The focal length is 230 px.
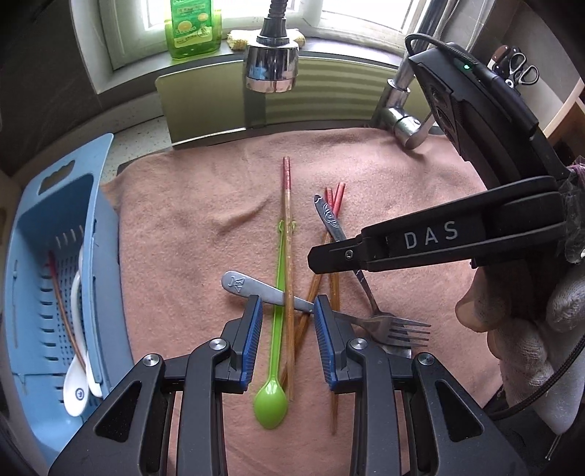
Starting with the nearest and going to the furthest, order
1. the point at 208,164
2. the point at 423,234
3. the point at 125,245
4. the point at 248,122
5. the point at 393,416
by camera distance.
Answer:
the point at 393,416, the point at 423,234, the point at 125,245, the point at 208,164, the point at 248,122

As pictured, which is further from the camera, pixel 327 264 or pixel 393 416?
pixel 327 264

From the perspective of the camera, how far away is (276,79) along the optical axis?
15.3 centimetres

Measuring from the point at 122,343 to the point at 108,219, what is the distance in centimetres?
11.8

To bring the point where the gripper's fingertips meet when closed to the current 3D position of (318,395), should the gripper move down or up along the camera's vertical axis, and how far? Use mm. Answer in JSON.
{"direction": "down", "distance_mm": 83}

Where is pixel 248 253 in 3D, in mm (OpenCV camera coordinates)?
(-33, 8, 185)

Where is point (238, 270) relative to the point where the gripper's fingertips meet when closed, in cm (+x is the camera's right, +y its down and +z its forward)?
(-4.0, -1.3, 4.9)

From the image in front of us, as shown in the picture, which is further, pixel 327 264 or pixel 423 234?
pixel 327 264

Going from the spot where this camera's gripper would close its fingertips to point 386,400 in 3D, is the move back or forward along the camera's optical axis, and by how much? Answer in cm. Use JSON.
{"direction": "back", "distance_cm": 8.3}

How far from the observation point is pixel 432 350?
0.539 feet

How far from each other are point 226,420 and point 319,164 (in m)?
0.260

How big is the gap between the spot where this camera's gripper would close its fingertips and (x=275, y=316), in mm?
43

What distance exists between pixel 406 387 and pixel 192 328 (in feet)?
0.509

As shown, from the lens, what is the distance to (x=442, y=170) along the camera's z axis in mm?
257

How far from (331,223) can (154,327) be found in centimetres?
17.6

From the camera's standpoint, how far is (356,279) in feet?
0.607

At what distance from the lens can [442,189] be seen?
247 mm

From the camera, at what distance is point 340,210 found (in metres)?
0.211

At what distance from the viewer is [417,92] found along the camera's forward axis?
286 millimetres

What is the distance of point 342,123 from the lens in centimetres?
31.5

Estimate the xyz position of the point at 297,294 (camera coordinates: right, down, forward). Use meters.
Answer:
(0.007, 0.040, 0.175)

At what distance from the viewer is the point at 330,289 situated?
18.0cm

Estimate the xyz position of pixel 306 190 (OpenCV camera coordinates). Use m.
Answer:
(0.018, -0.052, 0.215)

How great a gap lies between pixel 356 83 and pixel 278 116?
0.430ft

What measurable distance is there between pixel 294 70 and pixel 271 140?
9.4 cm

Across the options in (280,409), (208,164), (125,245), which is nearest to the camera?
(280,409)
